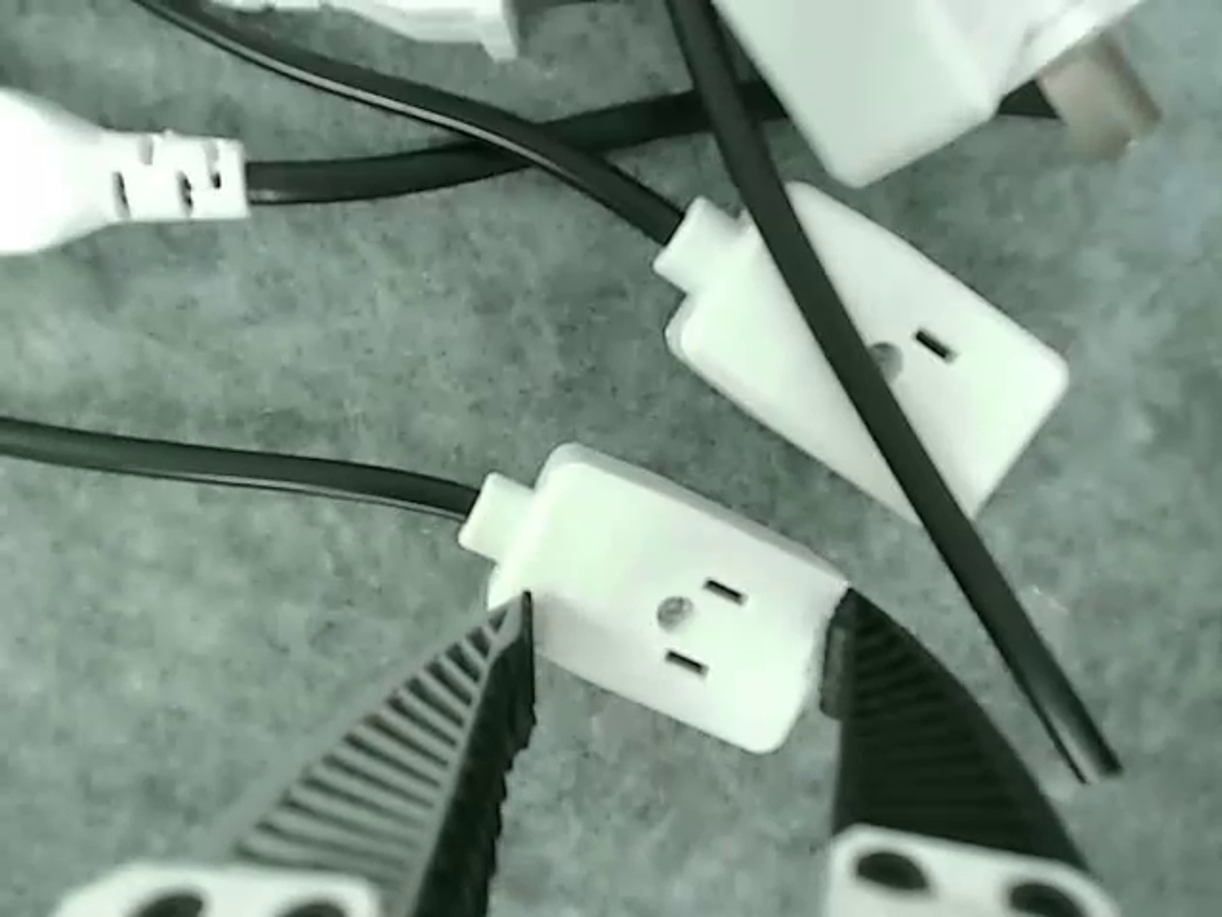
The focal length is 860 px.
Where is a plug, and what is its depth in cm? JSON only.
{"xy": [673, 602], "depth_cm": 11.7}
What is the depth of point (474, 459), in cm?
13.1
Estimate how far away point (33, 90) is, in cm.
10.8
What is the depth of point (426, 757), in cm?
9.0
